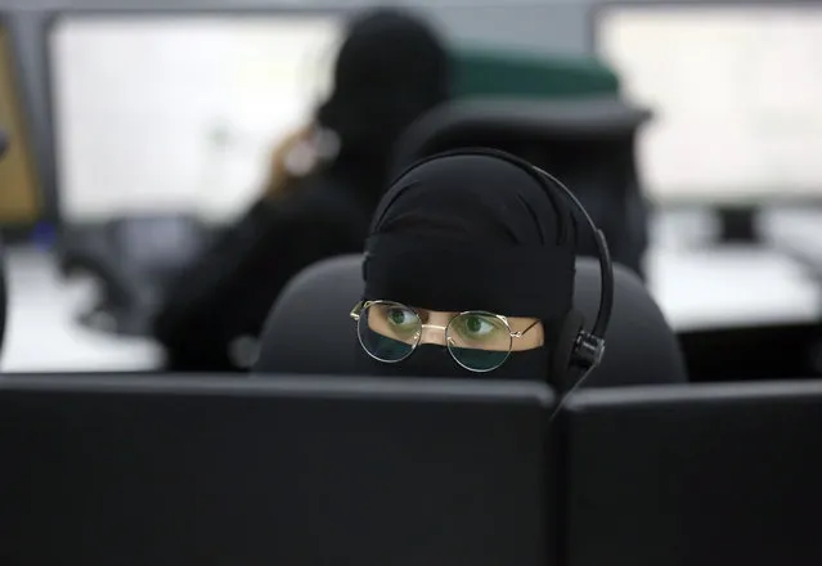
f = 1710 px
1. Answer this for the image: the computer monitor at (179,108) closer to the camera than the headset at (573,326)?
No
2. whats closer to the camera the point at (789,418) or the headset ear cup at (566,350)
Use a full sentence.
Of the point at (789,418) and the headset ear cup at (566,350), the one in front from the camera's view is the point at (789,418).
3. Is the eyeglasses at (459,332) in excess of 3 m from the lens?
No
